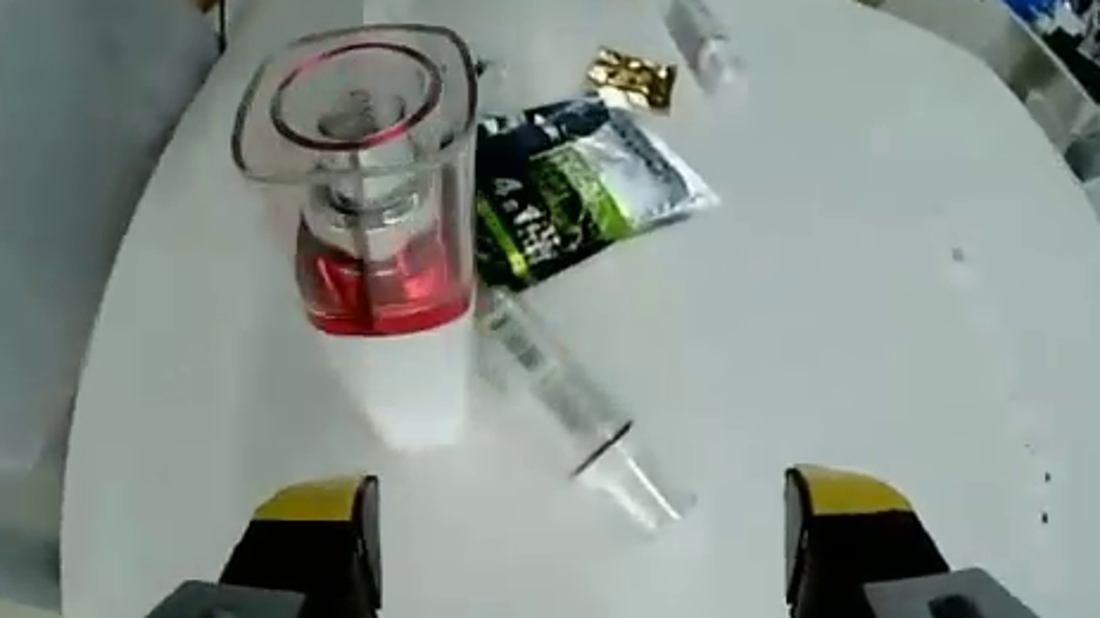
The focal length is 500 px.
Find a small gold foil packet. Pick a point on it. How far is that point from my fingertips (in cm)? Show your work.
Where the fingertips would meet: pixel (623, 462), depth ≈ 12.8 cm
Small gold foil packet: pixel (630, 82), depth ≈ 36.2 cm
Ahead = object depth - fingertip depth = 36.2 - 12.8 = 23.4 cm
Right of the fingertips ≈ 2.5 cm
Down from the fingertips ≈ -18.7 cm
Straight-line distance = √(ahead² + right² + down²) = √(23.4² + 2.5² + (-18.7)²) = 30.1 cm
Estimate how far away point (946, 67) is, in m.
0.60
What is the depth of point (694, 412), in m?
0.22
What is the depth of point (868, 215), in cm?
33.3
